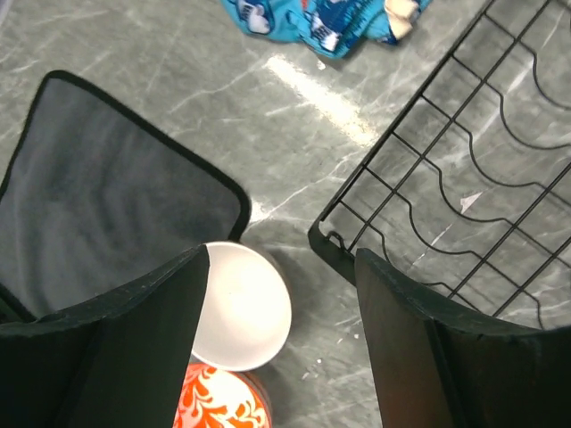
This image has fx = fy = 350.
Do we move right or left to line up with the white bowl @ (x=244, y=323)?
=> left
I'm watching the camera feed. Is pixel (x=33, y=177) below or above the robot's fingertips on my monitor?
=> above
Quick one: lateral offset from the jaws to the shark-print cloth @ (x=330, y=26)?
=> 3.4 cm to the right
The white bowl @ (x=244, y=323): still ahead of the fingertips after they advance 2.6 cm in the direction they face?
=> yes
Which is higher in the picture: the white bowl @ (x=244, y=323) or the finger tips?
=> the finger tips
